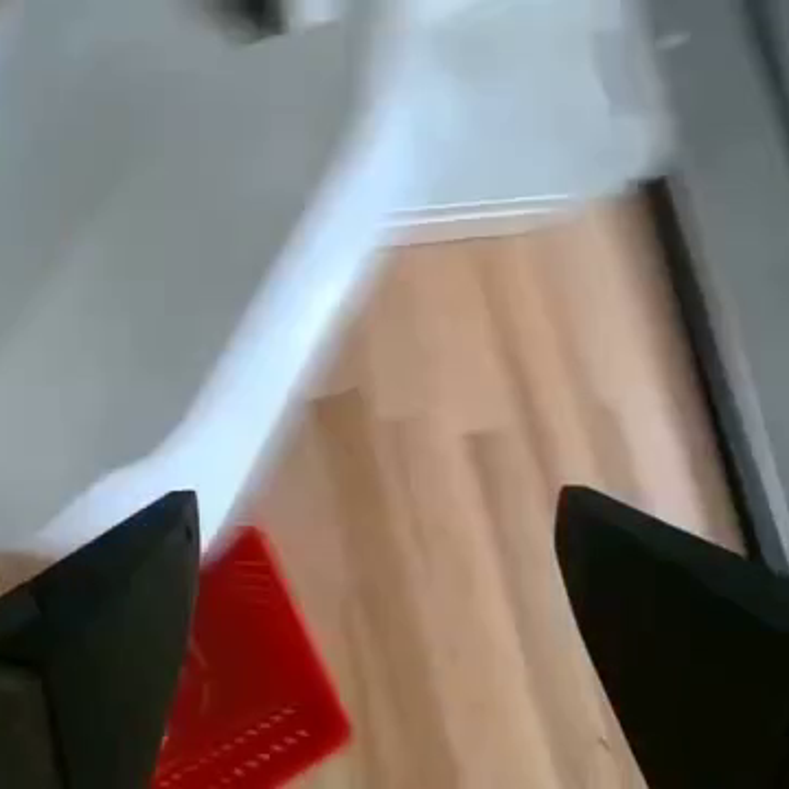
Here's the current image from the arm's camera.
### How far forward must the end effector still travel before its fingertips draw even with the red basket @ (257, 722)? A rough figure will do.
0.16 m

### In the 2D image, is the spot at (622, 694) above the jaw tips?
No

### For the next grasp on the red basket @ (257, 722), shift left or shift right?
Left

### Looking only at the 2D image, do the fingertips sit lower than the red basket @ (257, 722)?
No

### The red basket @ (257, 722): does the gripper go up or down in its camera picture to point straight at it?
Down

